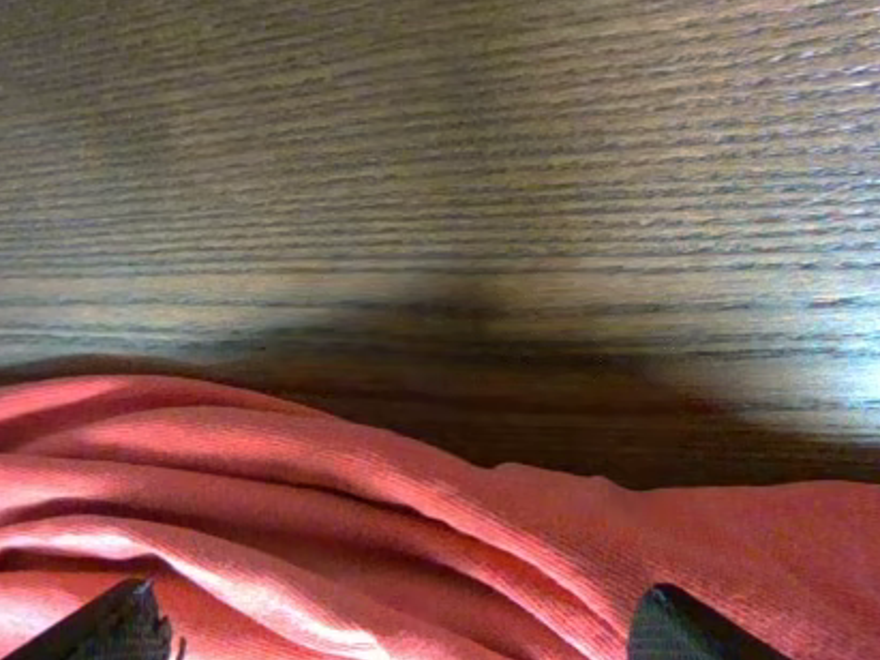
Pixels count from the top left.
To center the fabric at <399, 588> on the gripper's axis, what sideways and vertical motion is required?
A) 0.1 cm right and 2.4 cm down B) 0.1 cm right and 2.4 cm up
A) 0.1 cm right and 2.4 cm down
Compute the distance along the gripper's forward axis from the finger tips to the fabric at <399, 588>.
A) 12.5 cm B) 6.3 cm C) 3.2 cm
C) 3.2 cm
